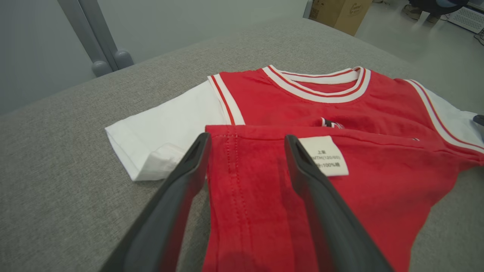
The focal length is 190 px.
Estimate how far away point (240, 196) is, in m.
0.104
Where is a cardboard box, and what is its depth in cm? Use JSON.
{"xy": [340, 13], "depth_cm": 92.5}
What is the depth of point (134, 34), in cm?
48.4
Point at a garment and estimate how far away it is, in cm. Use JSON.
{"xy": [404, 169], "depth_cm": 13.9}
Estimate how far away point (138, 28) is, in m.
0.484
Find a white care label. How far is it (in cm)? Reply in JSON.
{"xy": [321, 148], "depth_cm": 11.4}
